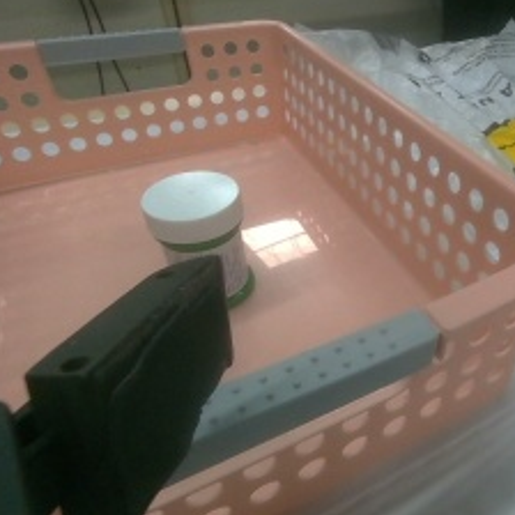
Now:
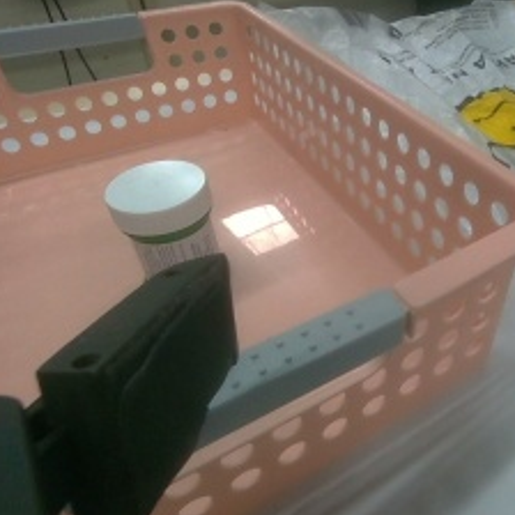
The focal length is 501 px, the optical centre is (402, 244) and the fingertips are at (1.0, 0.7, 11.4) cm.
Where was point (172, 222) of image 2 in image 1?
[205, 231]
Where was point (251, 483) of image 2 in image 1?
[270, 497]
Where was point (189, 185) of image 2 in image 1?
[223, 195]
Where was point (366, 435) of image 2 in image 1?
[385, 456]
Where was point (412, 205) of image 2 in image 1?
[439, 228]
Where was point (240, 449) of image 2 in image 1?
[263, 461]
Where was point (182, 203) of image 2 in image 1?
[216, 213]
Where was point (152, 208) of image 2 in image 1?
[186, 216]
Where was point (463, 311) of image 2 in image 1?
[488, 336]
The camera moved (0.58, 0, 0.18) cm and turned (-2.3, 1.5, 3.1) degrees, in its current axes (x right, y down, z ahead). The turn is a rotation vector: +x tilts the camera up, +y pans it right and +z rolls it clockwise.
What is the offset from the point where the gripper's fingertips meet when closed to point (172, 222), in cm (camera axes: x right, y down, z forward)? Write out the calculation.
Match in image 1: (205, 231)
Lens distortion: small, but the point shifts too little to triangulate reliably
Depth by eye ~ 20.0 cm
Right of the camera = (x - centre x) * depth / focal length = (172 - 402) * 20.0 / 501 = -9.2 cm
Down from the camera = (y - centre y) * depth / focal length = (222 - 244) * 20.0 / 501 = -0.9 cm
Offset = (right, down, depth) - fingertips = (-9.2, -0.9, 20.0) - (1.0, 0.7, 11.4) = (-10.2, -1.6, 8.6) cm
Between the fingers? no
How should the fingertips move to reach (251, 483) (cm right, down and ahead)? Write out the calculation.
Match in image 1: (270, 497)
Lens distortion: small
Without the rotation = (270, 497) rotated by (2.3, -1.5, -3.1) degrees = (272, 481)
Parallax in x = 272 - 251 = 21 px
Pixels from centre = 272 - 402 = -130 px
Depth = (focal length * move right - pixels from centre * move ahead) / parallax = (501 * 0.58 - (-130) * 0.18) / 21 = (290.58 - (-23.4)) / 21 = 313.98 / 21 = 15.0 cm
Right of the camera = (x - centre x) * depth / focal length = (251 - 402) * 15.0 / 501 = -4.5 cm
Down from the camera = (y - centre y) * depth / focal length = (483 - 244) * 15.0 / 501 = 7.2 cm
Offset = (right, down, depth) - fingertips = (-4.5, 7.2, 15.0) - (1.0, 0.7, 11.4) = (-5.5, 6.5, 3.6) cm
Between the fingers? no
